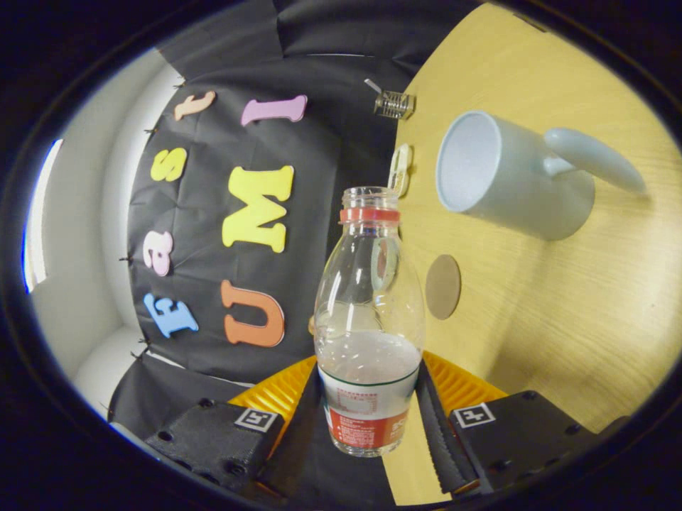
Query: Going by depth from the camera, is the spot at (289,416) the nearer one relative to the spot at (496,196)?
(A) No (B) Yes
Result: B
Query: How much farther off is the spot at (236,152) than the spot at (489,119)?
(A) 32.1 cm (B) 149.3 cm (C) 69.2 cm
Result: C
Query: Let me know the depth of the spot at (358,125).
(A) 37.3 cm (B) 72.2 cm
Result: B
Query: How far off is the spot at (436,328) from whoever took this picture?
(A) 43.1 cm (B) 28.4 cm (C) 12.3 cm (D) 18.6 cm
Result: B
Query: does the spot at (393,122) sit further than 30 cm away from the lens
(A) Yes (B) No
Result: A
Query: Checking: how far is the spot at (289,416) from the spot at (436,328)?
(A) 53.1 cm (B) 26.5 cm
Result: B
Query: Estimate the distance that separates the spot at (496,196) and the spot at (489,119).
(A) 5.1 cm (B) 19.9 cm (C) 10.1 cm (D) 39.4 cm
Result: A
